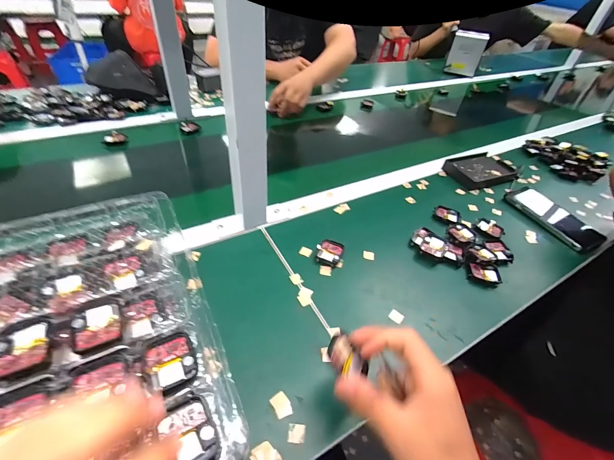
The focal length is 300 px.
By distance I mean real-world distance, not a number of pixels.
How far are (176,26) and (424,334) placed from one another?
0.75m

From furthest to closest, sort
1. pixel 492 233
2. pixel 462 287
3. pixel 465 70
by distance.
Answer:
pixel 465 70
pixel 492 233
pixel 462 287

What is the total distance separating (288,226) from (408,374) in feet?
0.98

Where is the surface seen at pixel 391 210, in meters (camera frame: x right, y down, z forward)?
(0.155, -0.035, 0.544)

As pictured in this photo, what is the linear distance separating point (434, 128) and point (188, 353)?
1851mm

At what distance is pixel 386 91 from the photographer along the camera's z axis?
1024 mm

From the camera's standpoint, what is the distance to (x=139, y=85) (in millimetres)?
772

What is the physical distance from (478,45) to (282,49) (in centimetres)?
75.8

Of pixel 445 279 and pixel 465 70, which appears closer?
pixel 445 279

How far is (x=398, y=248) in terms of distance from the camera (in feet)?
1.56

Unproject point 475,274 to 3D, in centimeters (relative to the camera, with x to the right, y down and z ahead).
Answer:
(25.4, 6.8, 44.8)

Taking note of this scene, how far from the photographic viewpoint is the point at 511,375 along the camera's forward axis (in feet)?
2.16

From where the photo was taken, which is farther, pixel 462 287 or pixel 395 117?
pixel 395 117

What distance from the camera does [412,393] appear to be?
0.23m

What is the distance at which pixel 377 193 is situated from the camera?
0.57 metres

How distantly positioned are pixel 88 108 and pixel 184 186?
27.5cm

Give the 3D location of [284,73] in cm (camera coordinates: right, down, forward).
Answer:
(-7.5, -51.9, 98.3)

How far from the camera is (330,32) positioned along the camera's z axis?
979 millimetres

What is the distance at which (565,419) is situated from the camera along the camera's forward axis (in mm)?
570

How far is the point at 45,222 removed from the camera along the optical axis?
0.31 m

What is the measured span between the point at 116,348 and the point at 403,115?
1.93 metres

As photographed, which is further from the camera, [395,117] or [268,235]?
[395,117]

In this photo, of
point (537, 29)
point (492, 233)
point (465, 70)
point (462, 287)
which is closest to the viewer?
point (462, 287)
